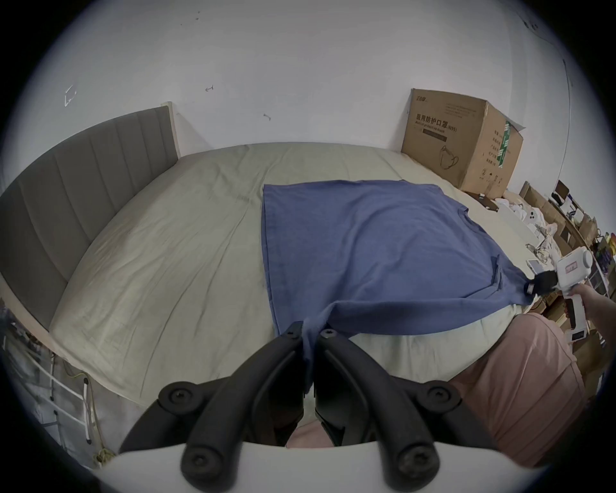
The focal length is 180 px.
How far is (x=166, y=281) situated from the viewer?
24.0cm

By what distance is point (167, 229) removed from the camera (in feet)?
1.113

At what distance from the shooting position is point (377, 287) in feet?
0.799

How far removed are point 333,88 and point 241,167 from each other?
0.759 meters

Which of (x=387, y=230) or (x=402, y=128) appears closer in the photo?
(x=387, y=230)

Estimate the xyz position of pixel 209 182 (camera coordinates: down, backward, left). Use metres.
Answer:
(-0.213, -0.520, 0.323)

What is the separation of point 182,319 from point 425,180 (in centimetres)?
91.0

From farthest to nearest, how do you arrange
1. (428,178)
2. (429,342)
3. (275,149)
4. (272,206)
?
(275,149) → (428,178) → (272,206) → (429,342)

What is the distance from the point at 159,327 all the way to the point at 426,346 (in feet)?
1.181

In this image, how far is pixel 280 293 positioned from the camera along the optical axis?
241 mm

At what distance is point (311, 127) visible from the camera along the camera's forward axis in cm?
94.8

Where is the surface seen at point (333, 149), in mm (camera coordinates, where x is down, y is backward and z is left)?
(-516, -868, -132)

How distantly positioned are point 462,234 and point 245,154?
2.958 feet

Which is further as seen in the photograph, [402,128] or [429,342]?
[402,128]

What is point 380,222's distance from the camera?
14.40 inches

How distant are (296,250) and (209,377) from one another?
0.226 meters

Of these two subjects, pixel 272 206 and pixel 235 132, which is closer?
pixel 272 206

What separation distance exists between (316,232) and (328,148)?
0.735m

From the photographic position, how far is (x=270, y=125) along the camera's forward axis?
2.964 ft

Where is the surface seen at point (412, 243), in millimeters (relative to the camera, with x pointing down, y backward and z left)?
(-8, -319, -202)

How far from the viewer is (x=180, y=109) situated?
2.277 feet

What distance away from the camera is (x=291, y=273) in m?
0.268

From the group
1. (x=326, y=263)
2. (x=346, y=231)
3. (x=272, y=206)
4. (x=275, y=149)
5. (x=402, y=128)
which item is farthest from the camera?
(x=402, y=128)
